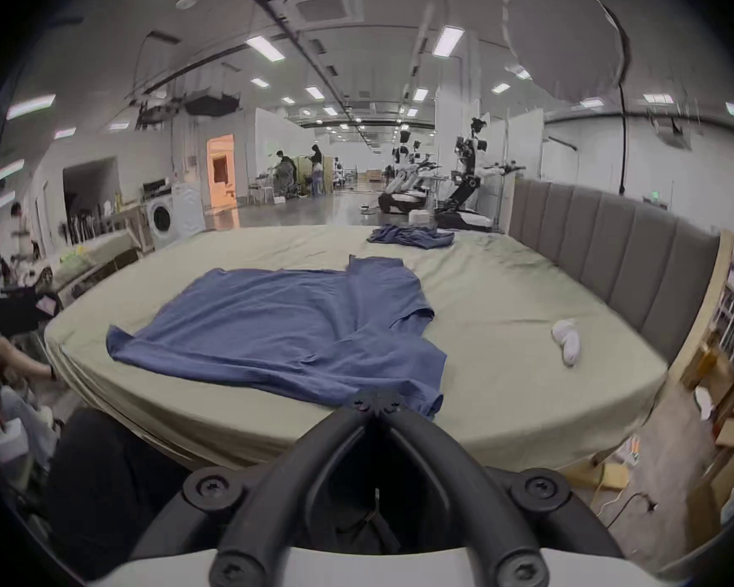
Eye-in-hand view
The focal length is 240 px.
true distance pixel (462, 209) to pixel (359, 147): 5520 mm
pixel (439, 260) depth estimate: 780 mm
pixel (508, 260) observed depth: 813 mm
more remote of pixel (450, 254) and pixel (359, 147): pixel (359, 147)
camera depth of pixel (440, 208): 2769 mm
pixel (529, 382) camera depth: 314 mm
distance from camera to pixel (462, 209): 2687 mm
